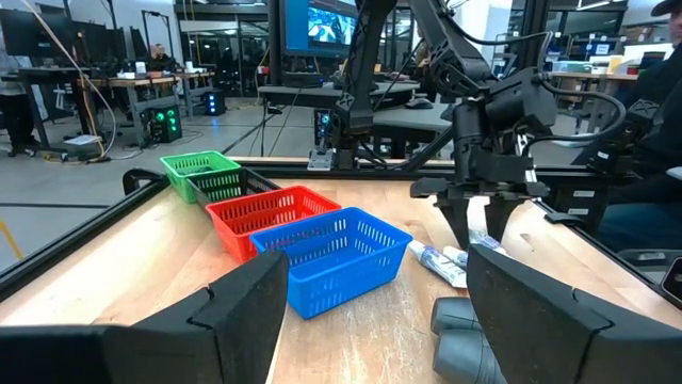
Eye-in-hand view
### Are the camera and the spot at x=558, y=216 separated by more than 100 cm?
No.

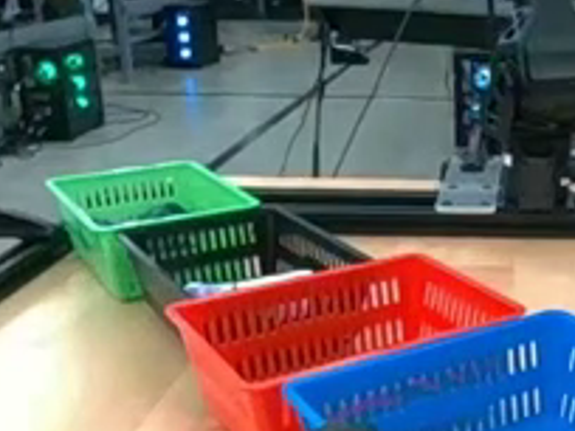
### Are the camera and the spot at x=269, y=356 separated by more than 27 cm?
Yes.

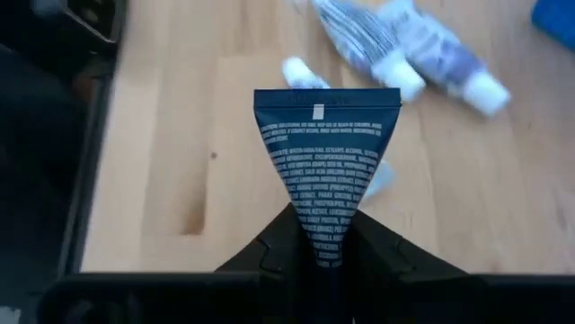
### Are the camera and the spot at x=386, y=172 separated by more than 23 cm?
No.

